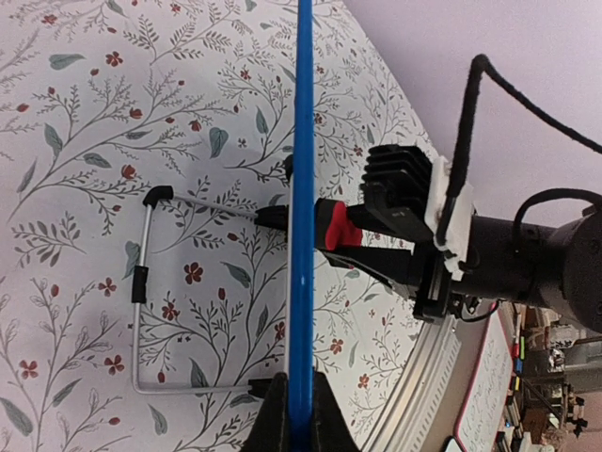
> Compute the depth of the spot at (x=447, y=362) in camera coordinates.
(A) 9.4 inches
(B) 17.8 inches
B
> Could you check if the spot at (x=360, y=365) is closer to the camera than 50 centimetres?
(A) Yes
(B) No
A
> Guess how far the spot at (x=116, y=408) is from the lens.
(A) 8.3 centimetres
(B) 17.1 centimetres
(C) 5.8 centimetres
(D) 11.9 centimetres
B
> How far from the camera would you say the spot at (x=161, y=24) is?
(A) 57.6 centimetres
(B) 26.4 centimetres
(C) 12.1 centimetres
B
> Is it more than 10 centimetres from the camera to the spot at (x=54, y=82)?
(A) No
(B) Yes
B
